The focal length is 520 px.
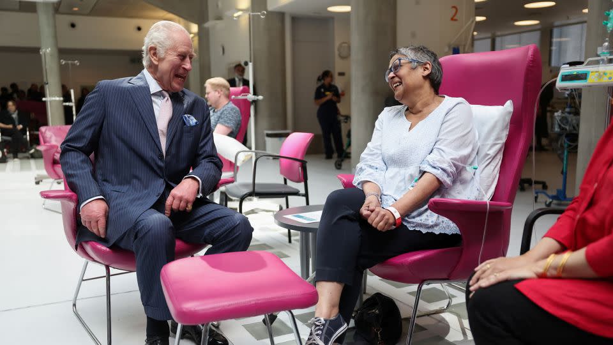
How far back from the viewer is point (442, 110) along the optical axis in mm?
2176

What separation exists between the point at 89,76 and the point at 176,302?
19.3 meters

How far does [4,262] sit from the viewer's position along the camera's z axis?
11.2ft

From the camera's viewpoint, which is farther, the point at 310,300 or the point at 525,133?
the point at 525,133

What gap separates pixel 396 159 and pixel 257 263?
843 millimetres

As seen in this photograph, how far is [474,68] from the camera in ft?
7.86

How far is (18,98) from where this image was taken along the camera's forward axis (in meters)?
13.7

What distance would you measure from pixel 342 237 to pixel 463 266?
18.2 inches

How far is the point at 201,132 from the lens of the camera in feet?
7.91

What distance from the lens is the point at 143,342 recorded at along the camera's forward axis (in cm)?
223

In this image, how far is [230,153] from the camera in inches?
161

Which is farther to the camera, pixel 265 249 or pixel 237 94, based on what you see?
pixel 237 94

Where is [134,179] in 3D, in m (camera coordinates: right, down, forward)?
(-0.72, 0.03, 2.17)

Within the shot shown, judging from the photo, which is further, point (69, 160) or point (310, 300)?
point (69, 160)

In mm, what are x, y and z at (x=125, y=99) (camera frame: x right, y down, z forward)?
(-757, -303, 2182)

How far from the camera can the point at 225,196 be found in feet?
13.3

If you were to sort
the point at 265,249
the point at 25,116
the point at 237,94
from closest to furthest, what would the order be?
the point at 265,249 → the point at 237,94 → the point at 25,116

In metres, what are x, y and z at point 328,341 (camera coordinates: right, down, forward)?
(0.08, 0.58, 1.78)

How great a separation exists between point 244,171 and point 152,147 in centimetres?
574

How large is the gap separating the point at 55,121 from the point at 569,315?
11202 mm

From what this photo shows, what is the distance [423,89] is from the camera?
87.9 inches

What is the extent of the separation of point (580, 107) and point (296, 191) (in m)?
3.06

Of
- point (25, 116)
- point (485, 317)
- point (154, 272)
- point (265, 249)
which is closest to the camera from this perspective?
point (485, 317)
